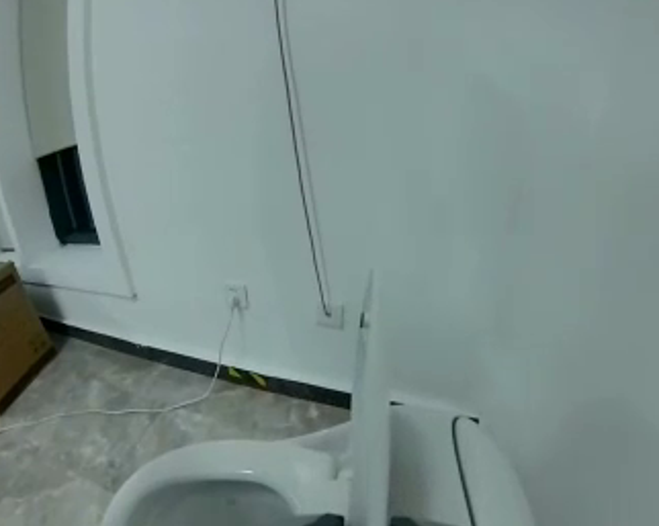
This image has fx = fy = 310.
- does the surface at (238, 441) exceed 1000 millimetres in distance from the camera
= No
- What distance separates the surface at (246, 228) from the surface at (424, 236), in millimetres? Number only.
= 543
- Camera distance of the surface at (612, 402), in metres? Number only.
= 0.347
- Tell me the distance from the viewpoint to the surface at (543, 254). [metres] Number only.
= 0.745
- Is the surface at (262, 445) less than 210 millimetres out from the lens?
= No
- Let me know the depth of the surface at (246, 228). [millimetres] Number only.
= 1003
